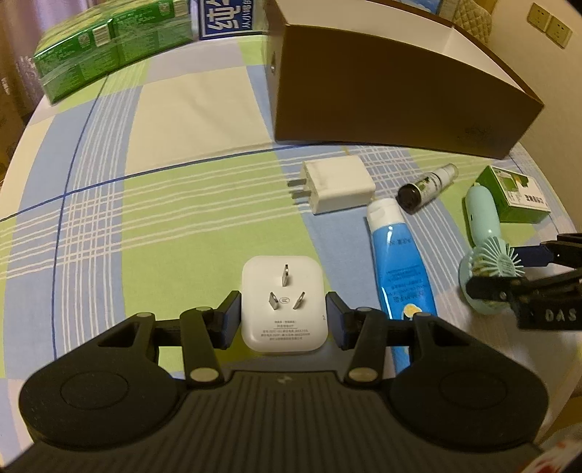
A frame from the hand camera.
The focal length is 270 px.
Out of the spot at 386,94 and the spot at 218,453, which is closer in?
the spot at 218,453

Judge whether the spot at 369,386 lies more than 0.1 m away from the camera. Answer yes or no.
no

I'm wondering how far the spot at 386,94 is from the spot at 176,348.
approx. 0.258 m

